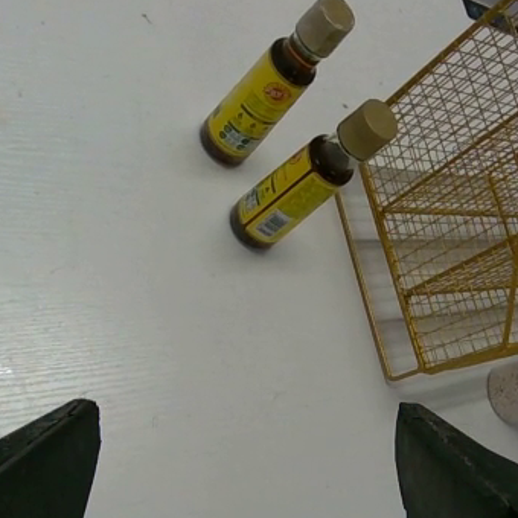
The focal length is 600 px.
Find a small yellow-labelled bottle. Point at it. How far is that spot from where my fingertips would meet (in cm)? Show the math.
Where the fingertips would meet: pixel (244, 413), depth: about 14.9 cm
Small yellow-labelled bottle: pixel (319, 168), depth: about 38.7 cm
Ahead = object depth - fingertip depth = 38.7 - 14.9 = 23.8 cm
Right of the fingertips: about 4.0 cm
Down from the fingertips: about -13.1 cm
Total distance = sqrt(ahead^2 + right^2 + down^2) = sqrt(23.8^2 + 4.0^2 + (-13.1)^2) = 27.5 cm
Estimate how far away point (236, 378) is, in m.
0.43
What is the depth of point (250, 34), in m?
0.54
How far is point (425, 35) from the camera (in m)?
0.70
